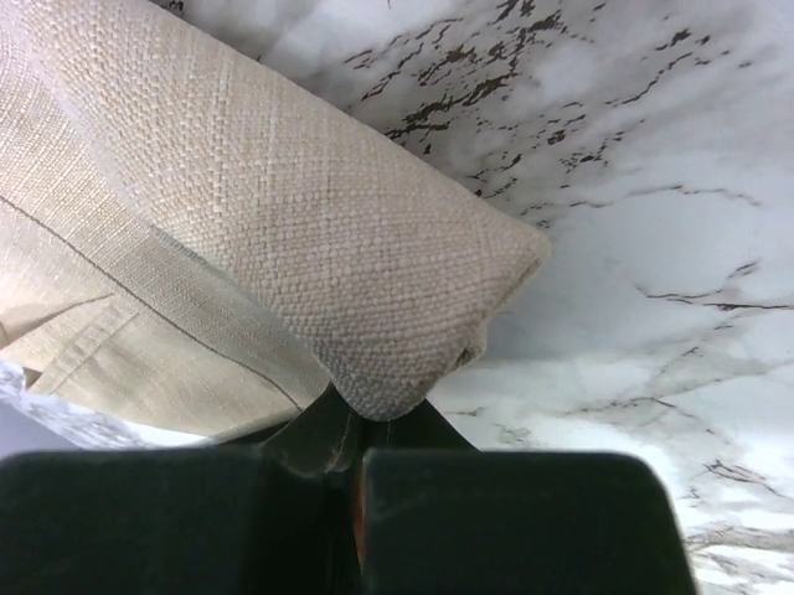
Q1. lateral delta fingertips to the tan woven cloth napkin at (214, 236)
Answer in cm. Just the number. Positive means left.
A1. 2.7

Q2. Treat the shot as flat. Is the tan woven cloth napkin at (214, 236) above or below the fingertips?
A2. above

